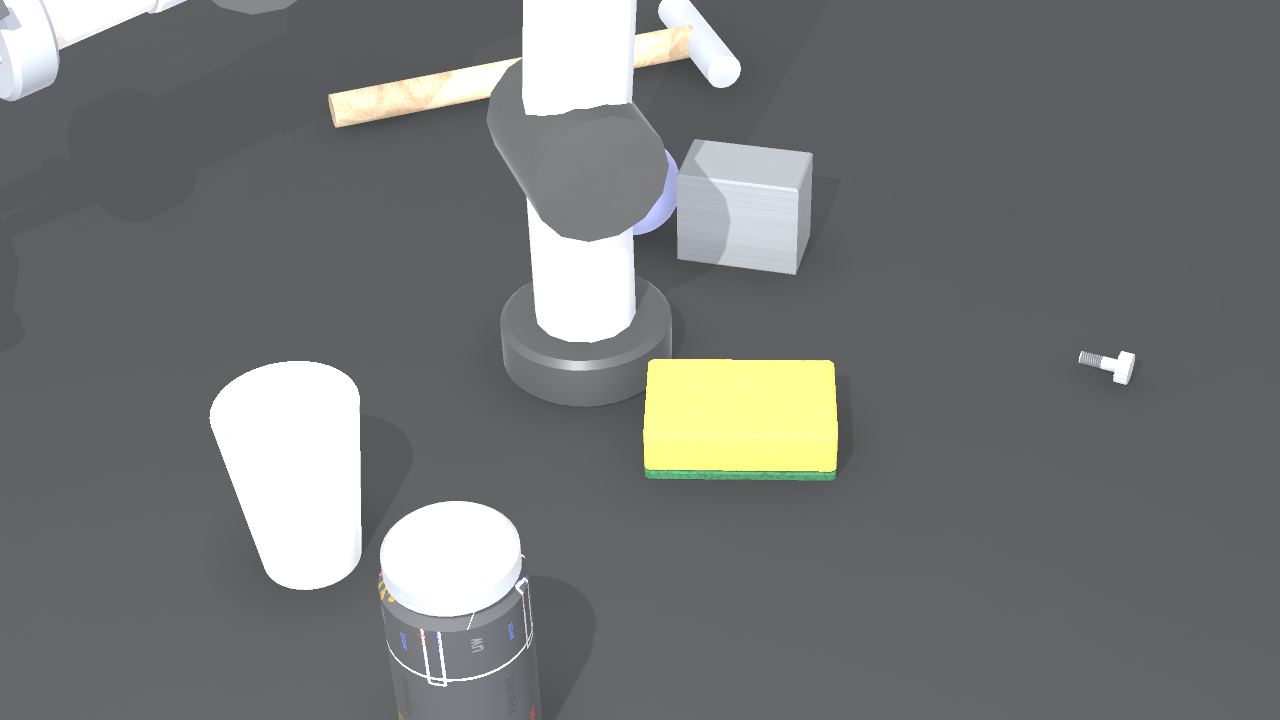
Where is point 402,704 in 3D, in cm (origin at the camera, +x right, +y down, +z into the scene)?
(-11.2, 16.3, 88.7)

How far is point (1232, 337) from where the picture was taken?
1.164m

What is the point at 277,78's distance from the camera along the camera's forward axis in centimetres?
145.1

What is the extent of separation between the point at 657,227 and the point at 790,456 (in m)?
0.256

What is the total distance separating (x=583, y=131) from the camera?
3.330 ft

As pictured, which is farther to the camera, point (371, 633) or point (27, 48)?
point (371, 633)

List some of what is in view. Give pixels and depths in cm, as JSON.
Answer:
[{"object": "bolt", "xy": [1111, 364], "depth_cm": 112.7}, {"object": "sponge", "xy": [740, 420], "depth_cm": 106.2}]

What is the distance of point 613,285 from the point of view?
3.617 ft

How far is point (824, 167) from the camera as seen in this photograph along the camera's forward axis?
4.363ft

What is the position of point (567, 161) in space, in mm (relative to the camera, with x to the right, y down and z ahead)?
(-39, -108, 1023)

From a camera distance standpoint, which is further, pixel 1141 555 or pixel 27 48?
pixel 1141 555

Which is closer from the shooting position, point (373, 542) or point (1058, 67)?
point (373, 542)

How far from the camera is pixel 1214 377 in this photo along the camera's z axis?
3.719ft

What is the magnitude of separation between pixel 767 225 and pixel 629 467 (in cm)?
21.3

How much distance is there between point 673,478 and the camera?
3.521 ft

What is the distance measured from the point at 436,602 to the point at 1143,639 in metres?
0.378

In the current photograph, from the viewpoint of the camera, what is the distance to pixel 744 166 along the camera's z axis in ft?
3.968

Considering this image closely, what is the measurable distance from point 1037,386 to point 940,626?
21.3 centimetres
